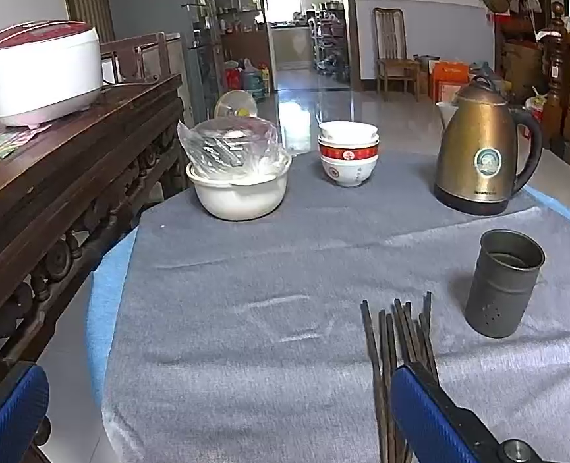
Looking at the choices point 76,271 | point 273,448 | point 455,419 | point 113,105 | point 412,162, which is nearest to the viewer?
point 455,419

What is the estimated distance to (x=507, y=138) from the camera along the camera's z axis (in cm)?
61.9

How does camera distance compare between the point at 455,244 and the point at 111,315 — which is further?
the point at 455,244

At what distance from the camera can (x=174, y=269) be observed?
1.840 feet

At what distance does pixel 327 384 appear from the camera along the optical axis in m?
0.381

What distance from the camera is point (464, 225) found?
2.106 ft

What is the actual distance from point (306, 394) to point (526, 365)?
9.95 inches

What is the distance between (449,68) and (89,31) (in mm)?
4254

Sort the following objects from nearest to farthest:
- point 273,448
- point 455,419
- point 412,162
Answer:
point 455,419 → point 273,448 → point 412,162

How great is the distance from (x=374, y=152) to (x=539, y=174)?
233.6 cm

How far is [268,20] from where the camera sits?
4.283m

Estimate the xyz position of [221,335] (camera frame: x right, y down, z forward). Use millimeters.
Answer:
(-70, 119, 447)

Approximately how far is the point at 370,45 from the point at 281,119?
1.790 m

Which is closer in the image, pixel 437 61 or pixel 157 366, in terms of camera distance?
pixel 157 366

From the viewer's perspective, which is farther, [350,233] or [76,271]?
[350,233]

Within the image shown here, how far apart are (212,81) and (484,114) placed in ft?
10.174

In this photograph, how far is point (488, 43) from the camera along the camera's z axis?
424.7cm

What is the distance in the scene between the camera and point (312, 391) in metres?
0.374

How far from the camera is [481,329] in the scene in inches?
17.18

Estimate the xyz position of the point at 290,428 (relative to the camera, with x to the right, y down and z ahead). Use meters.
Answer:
(0.010, 0.176, 0.335)

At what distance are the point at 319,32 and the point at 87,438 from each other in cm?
482.6

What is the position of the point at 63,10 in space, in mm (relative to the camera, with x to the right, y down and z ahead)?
(-1318, -1426, 1992)

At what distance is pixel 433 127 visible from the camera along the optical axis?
3273 mm
